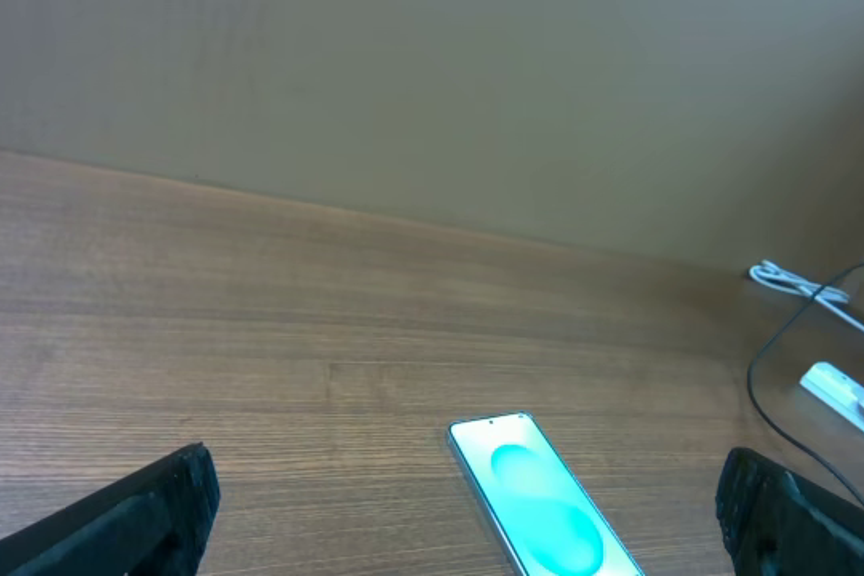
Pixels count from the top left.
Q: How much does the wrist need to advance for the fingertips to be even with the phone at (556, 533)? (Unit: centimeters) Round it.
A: ~14 centimeters.
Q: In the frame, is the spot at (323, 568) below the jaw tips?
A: Yes.
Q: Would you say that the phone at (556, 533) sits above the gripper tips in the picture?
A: No.
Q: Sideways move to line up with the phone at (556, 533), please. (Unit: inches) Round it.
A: Right by 2 inches.
